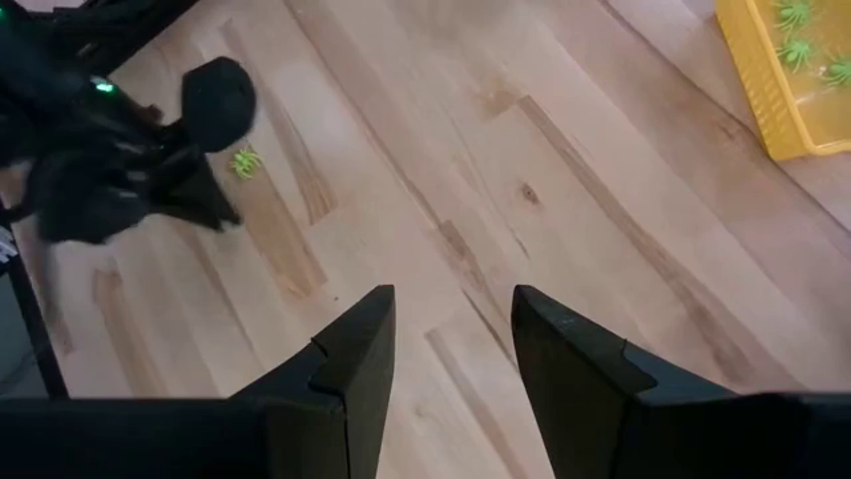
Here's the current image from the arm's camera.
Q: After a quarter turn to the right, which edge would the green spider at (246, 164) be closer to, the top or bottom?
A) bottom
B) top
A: B
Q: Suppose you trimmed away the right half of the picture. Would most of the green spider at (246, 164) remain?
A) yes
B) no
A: A
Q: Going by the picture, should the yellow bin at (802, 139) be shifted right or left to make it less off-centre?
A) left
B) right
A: A
